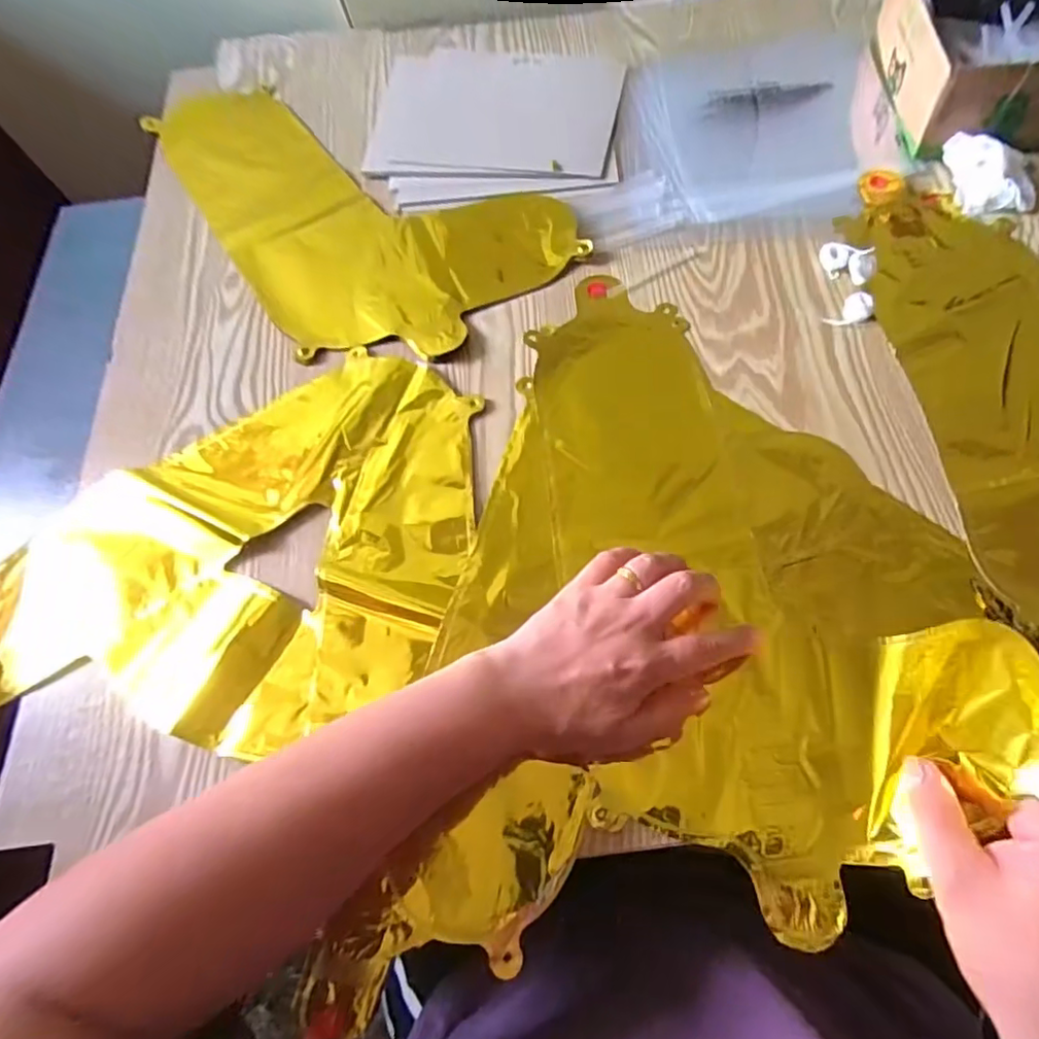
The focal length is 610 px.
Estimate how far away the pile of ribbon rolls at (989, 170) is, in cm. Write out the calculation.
Edge pixels: (942, 163), (1028, 163)
Physical span ≈ 6.9 cm
Span in pixels = 1028 - 942 = 86 px
Distance from the camera = focal length × physical span / span in pixels = 610 × 6.9 / 86 = 48.9 cm
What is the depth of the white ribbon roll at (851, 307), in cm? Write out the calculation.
Edge pixels: (833, 326), (867, 292)
Physical span ≈ 3.6 cm
Span in pixels = √((867 - 833)² + (326 - 292)²) = 48 px
Distance from the camera = focal length × physical span / span in pixels = 610 × 3.6 / 48 = 45.8 cm
